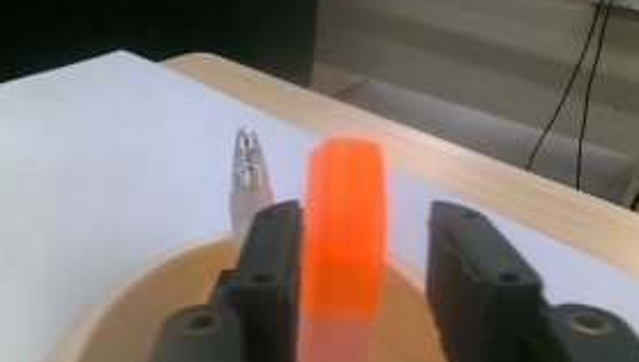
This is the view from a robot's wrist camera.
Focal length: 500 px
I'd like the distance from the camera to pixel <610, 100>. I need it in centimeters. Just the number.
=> 126.7
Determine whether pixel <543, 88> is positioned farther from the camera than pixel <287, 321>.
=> Yes
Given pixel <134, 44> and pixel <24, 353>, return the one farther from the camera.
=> pixel <134, 44>
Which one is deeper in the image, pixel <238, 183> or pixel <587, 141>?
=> pixel <587, 141>
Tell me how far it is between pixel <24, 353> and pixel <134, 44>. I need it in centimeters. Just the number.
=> 80.2
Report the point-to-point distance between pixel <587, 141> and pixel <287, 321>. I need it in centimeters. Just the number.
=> 146.4
